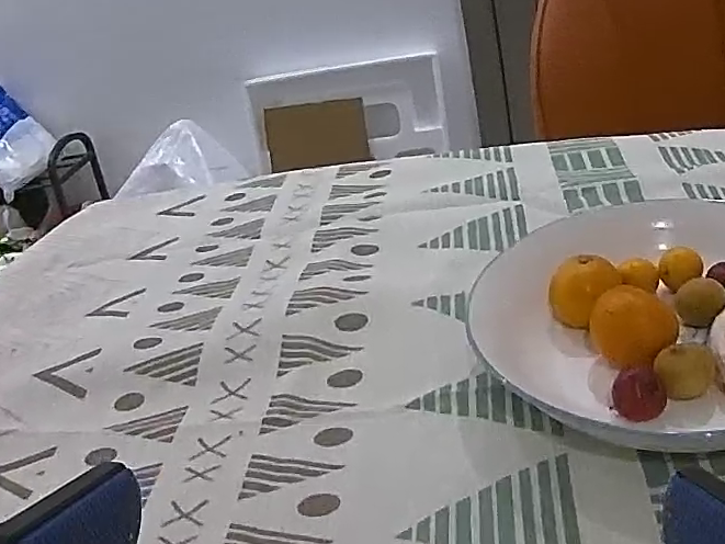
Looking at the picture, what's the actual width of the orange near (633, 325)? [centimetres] 3.7 cm
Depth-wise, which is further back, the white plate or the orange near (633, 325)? the white plate
